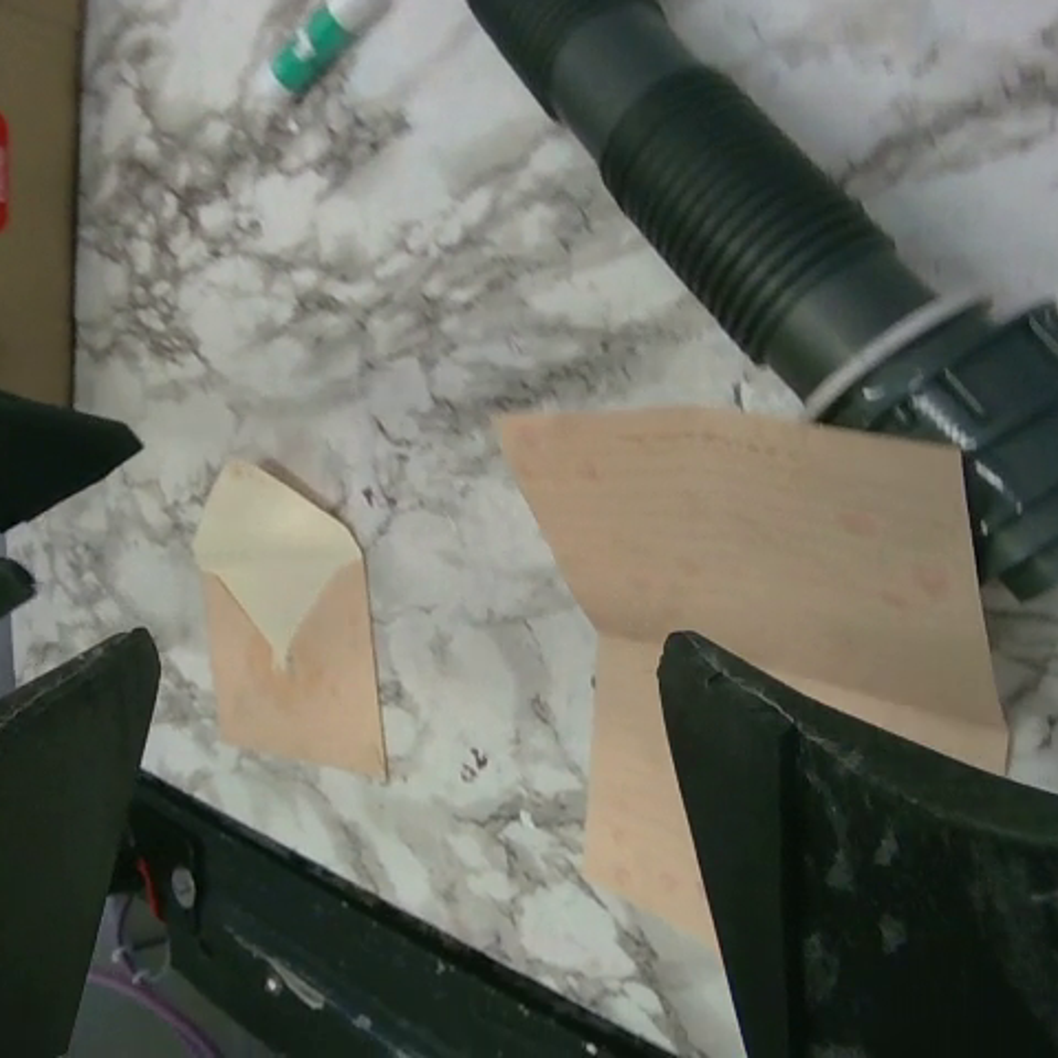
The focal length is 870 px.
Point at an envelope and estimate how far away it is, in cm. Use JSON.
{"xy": [283, 567], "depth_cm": 48.6}
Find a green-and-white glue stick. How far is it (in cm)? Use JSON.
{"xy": [327, 34], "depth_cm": 39.9}
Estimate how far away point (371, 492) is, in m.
0.429
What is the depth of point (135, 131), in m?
0.563
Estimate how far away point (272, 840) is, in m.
0.531
